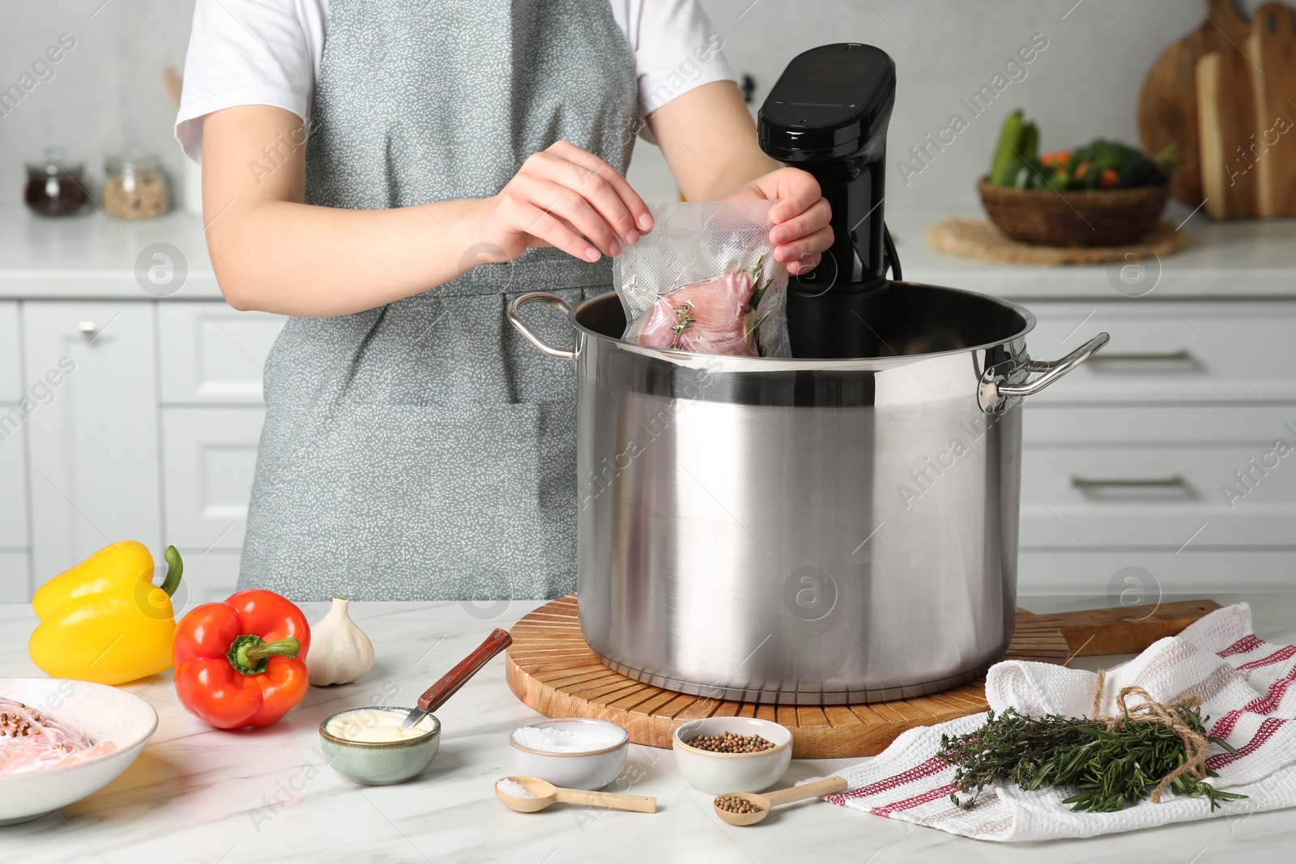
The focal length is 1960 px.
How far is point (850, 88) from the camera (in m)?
1.45
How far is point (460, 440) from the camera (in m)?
1.71
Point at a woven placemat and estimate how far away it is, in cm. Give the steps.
Pixel: (1025, 253)
Edge pixels: (927, 240), (1181, 248)
Span in pixels = sqrt((1181 - 927)^2 + (248 - 240)^2) = 254 px
Real span ≈ 32.7 cm
Depth = focal length * real span / span in pixels = 1960 * 32.7 / 254 = 252.3 cm
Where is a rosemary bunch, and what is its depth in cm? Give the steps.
Pixel: (1082, 758)
Edge pixels: (940, 753), (1235, 751)
Span in pixels = sqrt((1235 - 940)^2 + (753 - 751)^2) = 295 px
Real span ≈ 19.8 cm
Depth = focal length * real span / span in pixels = 1960 * 19.8 / 295 = 131.6 cm
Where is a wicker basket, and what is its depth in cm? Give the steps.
Pixel: (1075, 214)
Edge pixels: (986, 214), (1160, 214)
Span in pixels = 1160 - 986 = 174 px
Real span ≈ 22.1 cm
Depth = focal length * real span / span in pixels = 1960 * 22.1 / 174 = 248.9 cm
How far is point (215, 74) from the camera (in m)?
1.62
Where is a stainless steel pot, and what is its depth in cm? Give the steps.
Pixel: (803, 505)
Edge pixels: (581, 537), (1016, 469)
Span in pixels = sqrt((1016 - 581)^2 + (537 - 469)^2) = 440 px
Real span ≈ 30.4 cm
Depth = focal length * real span / span in pixels = 1960 * 30.4 / 440 = 135.4 cm
